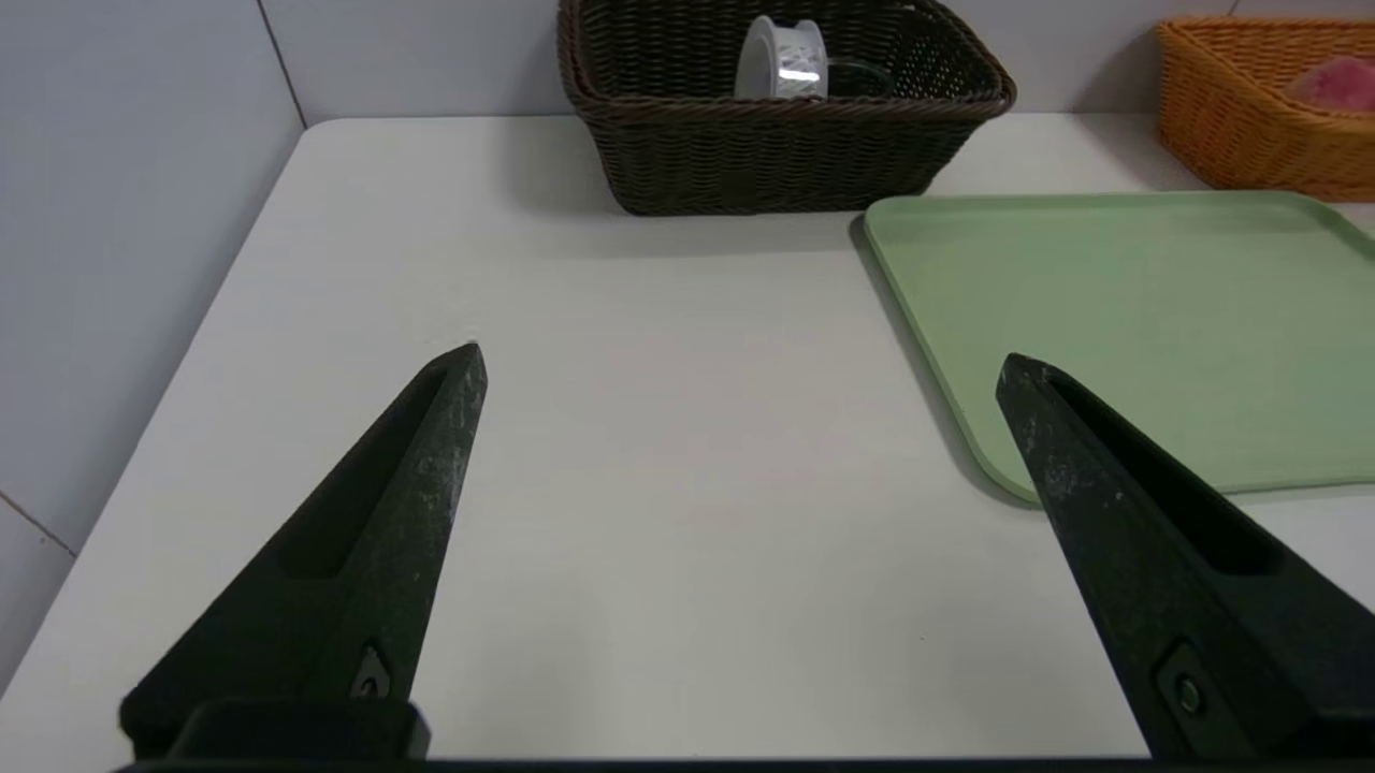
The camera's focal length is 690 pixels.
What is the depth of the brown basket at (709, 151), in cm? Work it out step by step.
True span: about 27.1 cm
Edge pixels: (575, 107), (1009, 107)
Apparent span = 1009 - 575 = 434 px
Distance = focal length * true span / apparent span = 690 * 27.1 / 434 = 43.1 cm
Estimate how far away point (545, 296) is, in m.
0.437
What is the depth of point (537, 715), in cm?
26.8
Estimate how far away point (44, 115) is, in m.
0.314
